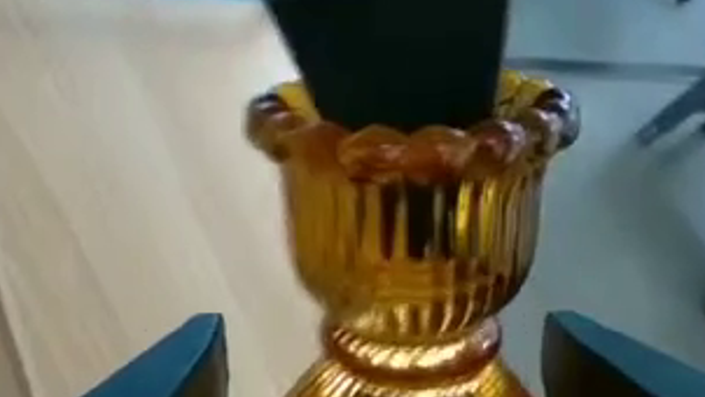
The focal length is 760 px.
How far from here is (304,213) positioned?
9.5 centimetres

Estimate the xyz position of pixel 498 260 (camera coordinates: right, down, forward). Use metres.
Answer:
(0.017, 0.007, 0.091)

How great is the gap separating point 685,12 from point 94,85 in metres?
4.260

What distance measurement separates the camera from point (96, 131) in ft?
1.070

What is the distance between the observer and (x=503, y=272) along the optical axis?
0.091 metres

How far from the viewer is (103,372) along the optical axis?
0.870 feet

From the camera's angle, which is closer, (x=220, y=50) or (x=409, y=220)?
(x=409, y=220)

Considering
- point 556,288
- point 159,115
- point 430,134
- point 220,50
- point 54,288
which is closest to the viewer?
point 430,134

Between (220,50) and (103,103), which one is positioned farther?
(220,50)

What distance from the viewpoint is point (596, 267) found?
7.500 ft

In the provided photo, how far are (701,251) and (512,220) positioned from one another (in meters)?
2.859

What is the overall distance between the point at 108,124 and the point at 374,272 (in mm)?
268

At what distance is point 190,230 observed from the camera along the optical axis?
321 mm

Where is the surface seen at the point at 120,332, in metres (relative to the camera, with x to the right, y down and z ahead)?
(-0.086, 0.050, 0.277)

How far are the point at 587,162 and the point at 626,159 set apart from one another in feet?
0.786

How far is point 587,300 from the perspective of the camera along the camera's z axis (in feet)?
7.101

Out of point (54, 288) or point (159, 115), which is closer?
point (54, 288)

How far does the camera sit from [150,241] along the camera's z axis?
0.307m

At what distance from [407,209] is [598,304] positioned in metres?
2.230

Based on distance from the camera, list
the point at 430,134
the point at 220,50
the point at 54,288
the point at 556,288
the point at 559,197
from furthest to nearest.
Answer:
the point at 559,197, the point at 556,288, the point at 220,50, the point at 54,288, the point at 430,134

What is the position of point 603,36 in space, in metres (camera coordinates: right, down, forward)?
(1.078, -0.695, 3.309)

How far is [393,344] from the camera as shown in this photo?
95 mm
